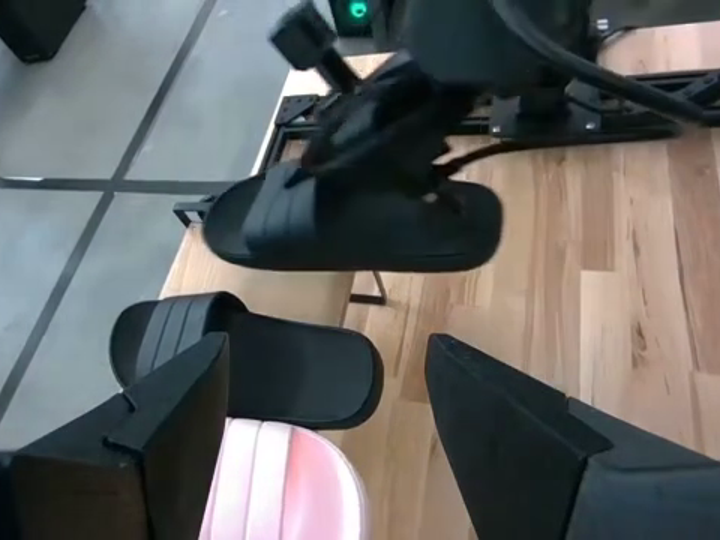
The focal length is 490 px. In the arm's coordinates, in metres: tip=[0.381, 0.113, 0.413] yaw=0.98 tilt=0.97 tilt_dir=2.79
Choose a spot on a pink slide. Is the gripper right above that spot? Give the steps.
Pink slide: at (282, 480)
Spot straight below the gripper: (454, 535)
Offset right in the image: about -0.096 m
Offset up in the image: about 0.019 m
Image right, in the arm's axes = (cos(yaw), sin(yaw)) = (cos(0.98), sin(0.98)) = (0.557, 0.830)
Image up, in the arm's axes = (-sin(yaw), cos(yaw)) = (-0.830, 0.557)
Move = offset right * image right + offset up * image up = -0.096 * (0.557, 0.830) + 0.019 * (-0.830, 0.557) = (-0.069, -0.069) m
Goal = tip + move = (0.381, 0.113) + (-0.069, -0.069) = (0.312, 0.044) m
Length of the move = sqrt((-0.069)^2 + (-0.069)^2) = 0.098 m
Lined up (within 0.02 m)? 0.098 >= 0.02, so no
